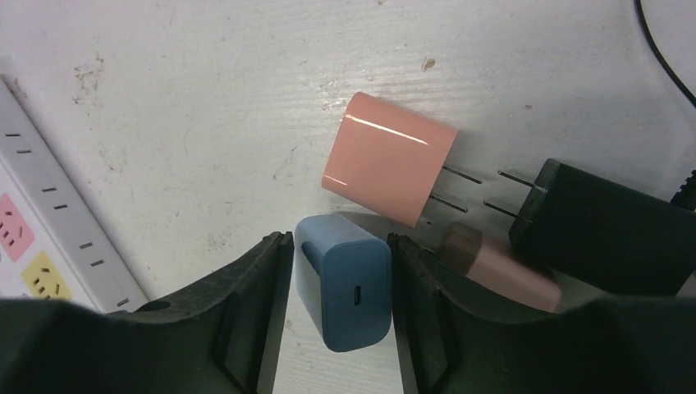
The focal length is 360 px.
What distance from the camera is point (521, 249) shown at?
5.03 inches

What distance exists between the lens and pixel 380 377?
0.601 ft

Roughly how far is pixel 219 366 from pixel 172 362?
18 mm

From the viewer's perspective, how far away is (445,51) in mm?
145

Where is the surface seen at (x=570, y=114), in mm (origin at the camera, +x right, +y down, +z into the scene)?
(86, -31, 134)

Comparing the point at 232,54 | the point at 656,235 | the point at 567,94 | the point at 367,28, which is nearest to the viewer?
the point at 656,235

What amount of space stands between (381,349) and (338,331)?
6.5 cm

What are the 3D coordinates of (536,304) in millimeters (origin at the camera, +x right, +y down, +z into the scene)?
(68, 39, 126)

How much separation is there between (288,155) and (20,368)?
0.15 meters

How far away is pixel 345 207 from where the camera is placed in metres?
0.17

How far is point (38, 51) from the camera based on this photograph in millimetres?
224

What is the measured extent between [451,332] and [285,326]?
0.15m

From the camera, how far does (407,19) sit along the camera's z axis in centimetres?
14.8

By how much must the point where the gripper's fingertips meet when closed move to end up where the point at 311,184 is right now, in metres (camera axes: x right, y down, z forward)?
(-0.014, -0.024, 0.027)

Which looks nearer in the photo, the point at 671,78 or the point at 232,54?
the point at 671,78

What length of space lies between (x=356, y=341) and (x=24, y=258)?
8.75 inches

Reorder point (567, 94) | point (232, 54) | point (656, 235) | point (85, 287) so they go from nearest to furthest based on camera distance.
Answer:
point (656, 235)
point (567, 94)
point (232, 54)
point (85, 287)

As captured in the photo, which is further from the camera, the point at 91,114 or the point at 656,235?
the point at 91,114

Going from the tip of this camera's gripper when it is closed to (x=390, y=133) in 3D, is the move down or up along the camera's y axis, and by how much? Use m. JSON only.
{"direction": "up", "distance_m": 0.041}

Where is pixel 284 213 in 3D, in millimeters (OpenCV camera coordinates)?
(-31, 9, 185)

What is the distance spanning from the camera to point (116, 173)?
0.22 meters

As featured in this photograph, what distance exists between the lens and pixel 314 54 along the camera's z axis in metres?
0.16

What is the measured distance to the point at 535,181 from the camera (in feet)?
0.46

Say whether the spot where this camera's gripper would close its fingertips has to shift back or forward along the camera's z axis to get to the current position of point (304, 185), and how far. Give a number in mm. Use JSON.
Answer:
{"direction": "forward", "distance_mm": 29}

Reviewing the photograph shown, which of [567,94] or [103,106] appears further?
[103,106]

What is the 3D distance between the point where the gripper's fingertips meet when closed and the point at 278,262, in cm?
3.1

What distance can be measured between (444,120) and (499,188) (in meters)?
0.04
